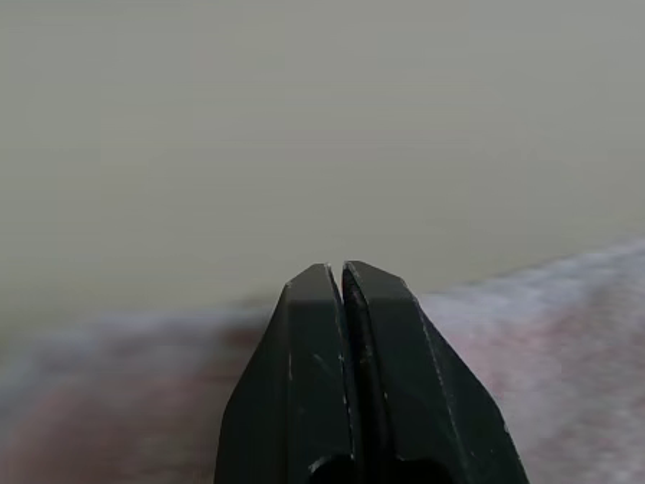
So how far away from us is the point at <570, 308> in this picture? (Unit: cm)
From where the picture was taken, the point at <570, 308> is about 11.6 centimetres away.
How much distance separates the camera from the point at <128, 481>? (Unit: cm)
From where the picture was taken, the point at <128, 481> is about 7.7 centimetres away.
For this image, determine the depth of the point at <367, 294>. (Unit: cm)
The distance from the camera to the point at <367, 294> is 8.0 centimetres.
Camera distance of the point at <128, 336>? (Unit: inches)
The depth of the point at <128, 336> is 3.5 inches.
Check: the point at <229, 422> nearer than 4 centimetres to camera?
No
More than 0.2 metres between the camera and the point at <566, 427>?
No
